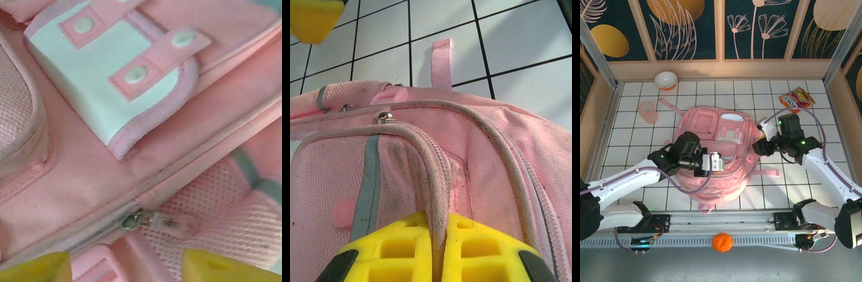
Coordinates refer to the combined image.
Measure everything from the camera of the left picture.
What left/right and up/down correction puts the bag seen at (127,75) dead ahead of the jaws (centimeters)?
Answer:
Right 0.3 centimetres / up 3.0 centimetres
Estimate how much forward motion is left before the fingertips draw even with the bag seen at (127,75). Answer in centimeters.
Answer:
About 11.3 centimetres
